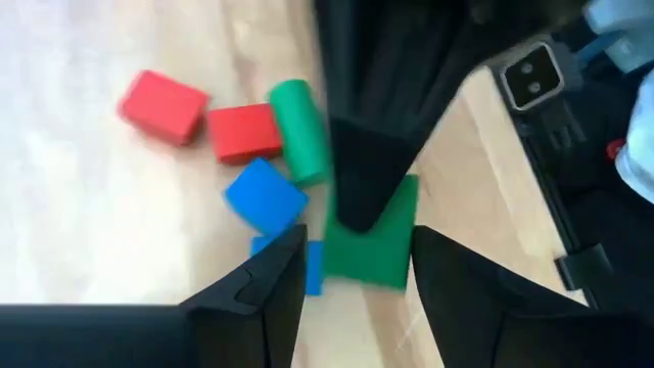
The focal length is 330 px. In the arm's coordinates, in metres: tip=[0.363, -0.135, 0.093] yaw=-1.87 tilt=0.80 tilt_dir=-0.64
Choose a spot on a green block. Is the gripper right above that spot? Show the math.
Green block: pixel (366, 257)
Where the gripper would land: (357, 246)
Offset right in the image ≈ 0.003 m
Offset up in the image ≈ -0.004 m
Image right, in the arm's axes = (cos(yaw), sin(yaw)) = (cos(-1.87), sin(-1.87)) = (-0.295, -0.956)
Image up, in the arm's axes = (-sin(yaw), cos(yaw)) = (0.956, -0.295)
Move = offset right · image right + offset up · image up = 0.003 · (-0.295, -0.956) + (-0.004) · (0.956, -0.295) = (-0.005, -0.002) m
New position = tip + move = (0.363, -0.135) + (-0.005, -0.002) = (0.358, -0.137) m
Length of the move = √((-0.005)² + (-0.002)²) = 0.005 m
Lined up (within 0.02 m)? 0.005 < 0.02, so yes
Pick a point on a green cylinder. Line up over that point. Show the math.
Green cylinder: pixel (298, 119)
Where the gripper would land: (357, 246)
Offset right in the image ≈ -0.008 m
Offset up in the image ≈ 0.087 m
Image right, in the arm's axes = (cos(yaw), sin(yaw)) = (cos(-1.87), sin(-1.87)) = (-0.295, -0.956)
Image up, in the arm's axes = (-sin(yaw), cos(yaw)) = (0.956, -0.295)
Move = offset right · image right + offset up · image up = -0.008 · (-0.295, -0.956) + 0.087 · (0.956, -0.295) = (0.086, -0.018) m
New position = tip + move = (0.363, -0.135) + (0.086, -0.018) = (0.449, -0.153) m
Length of the move = √(0.086² + (-0.018)²) = 0.088 m
Lined up already (within 0.02 m)? 0.088 ≥ 0.02, so no
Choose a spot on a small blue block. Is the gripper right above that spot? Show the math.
Small blue block: pixel (267, 199)
Where the gripper would land: (357, 246)
Offset right in the image ≈ -0.022 m
Offset up in the image ≈ 0.038 m
Image right, in the arm's axes = (cos(yaw), sin(yaw)) = (cos(-1.87), sin(-1.87)) = (-0.295, -0.956)
Image up, in the arm's axes = (-sin(yaw), cos(yaw)) = (0.956, -0.295)
Move = offset right · image right + offset up · image up = -0.022 · (-0.295, -0.956) + 0.038 · (0.956, -0.295) = (0.043, 0.010) m
New position = tip + move = (0.363, -0.135) + (0.043, 0.010) = (0.406, -0.125) m
Length of the move = √(0.043² + 0.010²) = 0.044 m
Lined up (within 0.02 m)? 0.044 ≥ 0.02, so no
